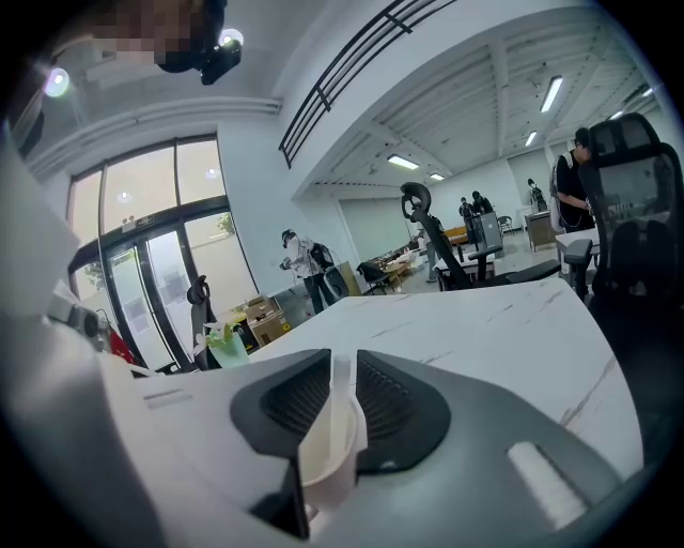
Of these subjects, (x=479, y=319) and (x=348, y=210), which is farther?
(x=348, y=210)

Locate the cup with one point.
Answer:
(325,471)

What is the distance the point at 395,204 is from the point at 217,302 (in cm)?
541.9

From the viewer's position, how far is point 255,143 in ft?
8.345

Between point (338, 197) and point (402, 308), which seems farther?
point (338, 197)

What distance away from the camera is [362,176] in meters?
3.522

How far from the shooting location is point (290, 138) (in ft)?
8.328

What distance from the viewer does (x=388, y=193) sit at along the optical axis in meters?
4.685

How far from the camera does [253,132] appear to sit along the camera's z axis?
8.180 ft

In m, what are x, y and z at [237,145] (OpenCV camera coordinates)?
(-2.093, -2.501, 2.338)

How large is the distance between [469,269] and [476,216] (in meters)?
2.643

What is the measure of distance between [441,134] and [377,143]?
1.345 meters

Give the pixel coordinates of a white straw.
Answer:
[342, 391]

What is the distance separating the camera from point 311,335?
432 mm

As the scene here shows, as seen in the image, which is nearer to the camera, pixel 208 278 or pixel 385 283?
pixel 208 278

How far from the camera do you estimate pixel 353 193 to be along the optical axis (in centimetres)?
394.3

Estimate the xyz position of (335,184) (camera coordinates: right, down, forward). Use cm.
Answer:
(-21.6, -207.9, 355.5)

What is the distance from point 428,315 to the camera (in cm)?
32.1

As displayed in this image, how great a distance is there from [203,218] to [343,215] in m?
2.915
